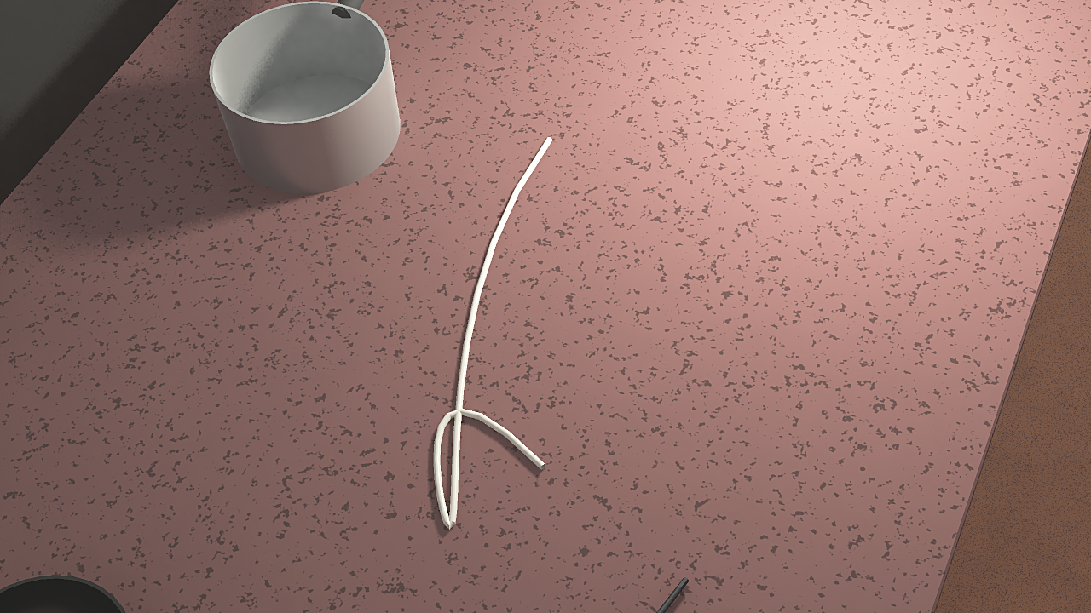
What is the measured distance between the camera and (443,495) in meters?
1.285

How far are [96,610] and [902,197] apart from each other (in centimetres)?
78.8

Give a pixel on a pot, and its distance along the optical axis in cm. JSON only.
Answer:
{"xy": [306, 83], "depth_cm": 160.5}

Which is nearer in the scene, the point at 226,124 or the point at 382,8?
the point at 226,124

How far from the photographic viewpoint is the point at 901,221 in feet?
4.725

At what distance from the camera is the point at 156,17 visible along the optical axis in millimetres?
1877

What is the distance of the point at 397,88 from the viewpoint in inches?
62.90

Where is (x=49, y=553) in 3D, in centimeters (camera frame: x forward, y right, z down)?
(127.9, -40.0, 19.9)

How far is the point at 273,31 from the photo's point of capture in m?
1.558

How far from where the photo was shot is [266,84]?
5.228 feet

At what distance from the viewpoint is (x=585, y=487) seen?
1.284 meters

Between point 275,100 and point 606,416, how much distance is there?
51.3cm

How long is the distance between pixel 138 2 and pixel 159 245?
18.63 inches

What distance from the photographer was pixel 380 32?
1.508m

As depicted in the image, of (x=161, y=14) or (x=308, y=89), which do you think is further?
(x=161, y=14)

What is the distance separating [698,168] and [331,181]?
348mm

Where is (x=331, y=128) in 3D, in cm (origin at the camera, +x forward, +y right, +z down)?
(145.3, -19.6, -16.3)

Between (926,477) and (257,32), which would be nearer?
(926,477)
